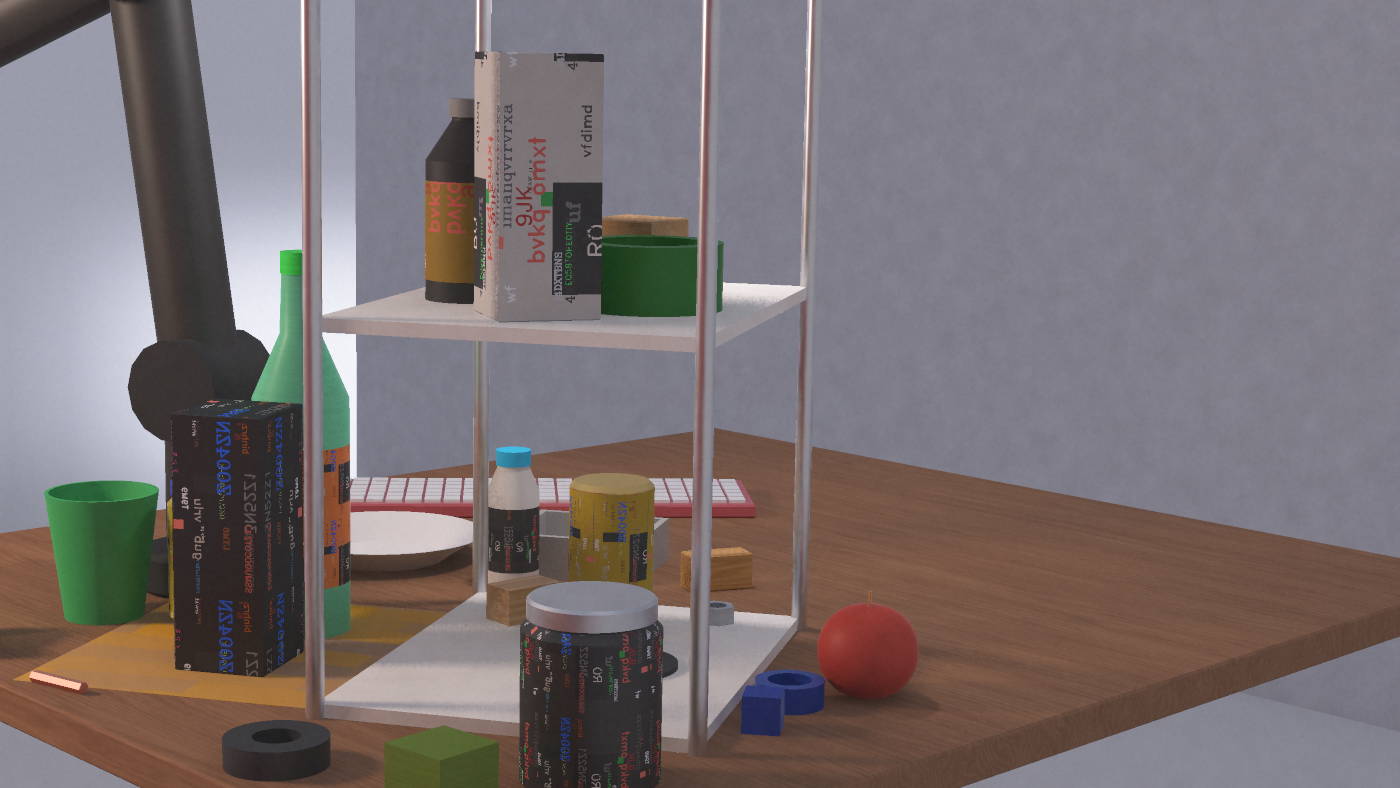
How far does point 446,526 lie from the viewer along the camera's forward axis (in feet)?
6.800

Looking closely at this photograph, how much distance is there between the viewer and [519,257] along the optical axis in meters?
1.486

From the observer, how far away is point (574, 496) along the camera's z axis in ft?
5.581

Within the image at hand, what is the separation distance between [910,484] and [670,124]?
148.22 inches

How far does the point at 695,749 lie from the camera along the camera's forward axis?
1.465 metres

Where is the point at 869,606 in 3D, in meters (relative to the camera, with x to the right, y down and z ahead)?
(0.122, 0.153, 1.600)

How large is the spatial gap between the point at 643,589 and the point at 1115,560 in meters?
0.785

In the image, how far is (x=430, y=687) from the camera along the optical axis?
1.579 meters

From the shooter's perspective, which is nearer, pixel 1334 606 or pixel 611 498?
pixel 611 498

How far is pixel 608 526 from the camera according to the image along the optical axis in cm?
168.8

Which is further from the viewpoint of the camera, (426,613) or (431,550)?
(431,550)

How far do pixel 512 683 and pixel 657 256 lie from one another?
327mm

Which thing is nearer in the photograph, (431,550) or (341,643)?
(341,643)

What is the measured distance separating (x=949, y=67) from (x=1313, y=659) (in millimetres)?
3698

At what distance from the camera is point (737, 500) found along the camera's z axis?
222.3 centimetres

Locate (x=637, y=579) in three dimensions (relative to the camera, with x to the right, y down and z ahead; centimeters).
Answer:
(-4.8, 14.2, 170.3)

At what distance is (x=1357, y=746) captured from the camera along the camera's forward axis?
4599mm
